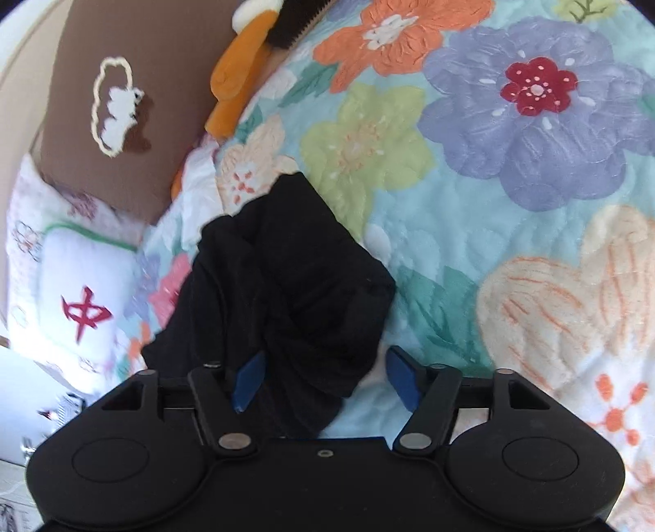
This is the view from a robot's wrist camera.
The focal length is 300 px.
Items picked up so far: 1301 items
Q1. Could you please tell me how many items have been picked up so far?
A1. So far, 1301 items have been picked up.

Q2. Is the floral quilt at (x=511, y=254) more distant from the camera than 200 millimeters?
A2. no

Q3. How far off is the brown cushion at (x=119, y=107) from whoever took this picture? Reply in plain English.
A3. Roughly 305 millimeters from the viewpoint.

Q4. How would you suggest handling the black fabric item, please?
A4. Pinch a raised fold of the soft fabric gently and lift it slowly so that it doesn't snag the bedding beneath.

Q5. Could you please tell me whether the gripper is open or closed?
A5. It is open.

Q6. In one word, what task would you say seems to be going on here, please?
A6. Tidying

